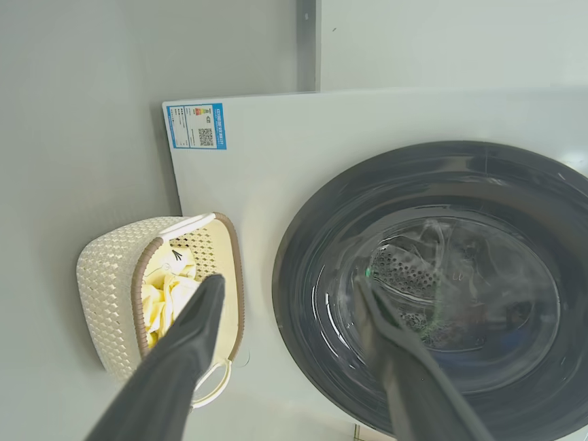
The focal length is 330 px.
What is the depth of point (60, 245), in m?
0.433
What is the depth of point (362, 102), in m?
0.411
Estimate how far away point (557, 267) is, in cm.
40.5
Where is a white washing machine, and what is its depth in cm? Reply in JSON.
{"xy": [574, 170], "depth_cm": 33.4}
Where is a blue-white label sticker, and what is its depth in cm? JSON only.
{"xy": [196, 124], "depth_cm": 51.7}
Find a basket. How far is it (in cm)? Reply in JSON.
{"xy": [115, 257], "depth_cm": 41.3}
